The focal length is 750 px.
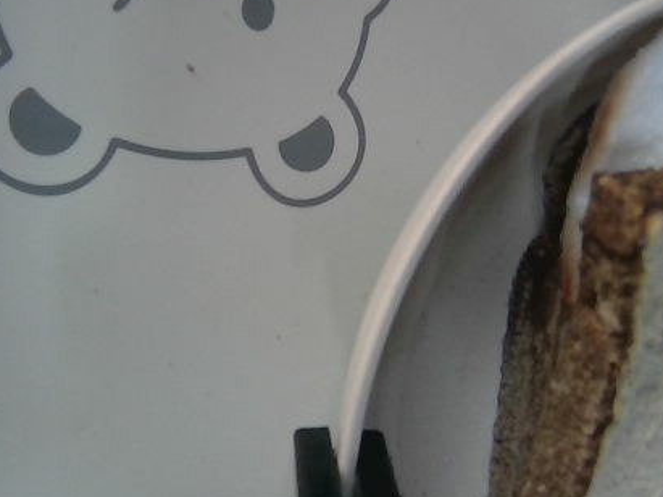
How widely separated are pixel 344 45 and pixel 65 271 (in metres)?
0.094

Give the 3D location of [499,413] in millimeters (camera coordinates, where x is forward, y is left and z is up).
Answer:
(196, -42, -42)

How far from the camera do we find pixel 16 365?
0.595 feet

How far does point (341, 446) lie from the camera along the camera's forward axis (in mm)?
153

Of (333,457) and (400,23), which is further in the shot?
(400,23)

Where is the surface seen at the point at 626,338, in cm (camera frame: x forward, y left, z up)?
(15.2, -5.8, -1.7)

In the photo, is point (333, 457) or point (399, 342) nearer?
point (333, 457)

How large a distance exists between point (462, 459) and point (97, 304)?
4.00 inches

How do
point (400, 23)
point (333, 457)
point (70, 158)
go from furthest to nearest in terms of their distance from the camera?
point (400, 23), point (70, 158), point (333, 457)

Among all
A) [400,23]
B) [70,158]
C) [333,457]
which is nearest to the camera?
[333,457]

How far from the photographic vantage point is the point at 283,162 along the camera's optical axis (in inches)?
7.87

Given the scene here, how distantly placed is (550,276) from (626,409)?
0.033 meters

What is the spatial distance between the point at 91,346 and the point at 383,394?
0.075 meters

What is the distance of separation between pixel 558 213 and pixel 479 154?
0.023 meters

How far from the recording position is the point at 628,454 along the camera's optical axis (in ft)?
0.521

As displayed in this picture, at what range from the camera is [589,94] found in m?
0.192

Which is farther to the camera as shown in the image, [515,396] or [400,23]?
[400,23]

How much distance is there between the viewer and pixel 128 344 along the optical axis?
19.0 cm

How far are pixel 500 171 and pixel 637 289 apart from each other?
0.051m

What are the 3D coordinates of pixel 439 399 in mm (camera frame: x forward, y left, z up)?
(197, -28, -39)

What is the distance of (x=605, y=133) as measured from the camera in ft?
0.547

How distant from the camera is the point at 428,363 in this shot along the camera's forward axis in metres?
0.195

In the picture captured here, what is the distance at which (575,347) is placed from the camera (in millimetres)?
158
